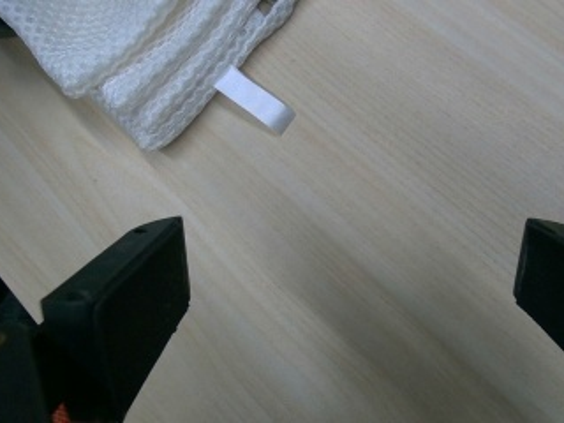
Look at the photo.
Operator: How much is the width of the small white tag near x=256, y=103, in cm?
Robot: approximately 1.1 cm
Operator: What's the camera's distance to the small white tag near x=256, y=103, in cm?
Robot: approximately 15.0 cm
